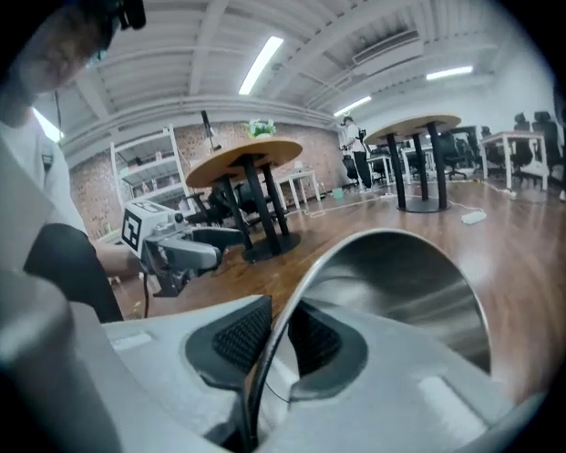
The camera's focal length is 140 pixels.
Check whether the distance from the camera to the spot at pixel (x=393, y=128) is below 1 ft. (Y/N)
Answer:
N.
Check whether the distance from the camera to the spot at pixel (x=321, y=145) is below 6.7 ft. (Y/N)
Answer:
N.
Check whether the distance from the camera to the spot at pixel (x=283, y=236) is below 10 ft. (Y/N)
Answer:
Y.
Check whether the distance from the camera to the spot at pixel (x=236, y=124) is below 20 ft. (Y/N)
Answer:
Y.
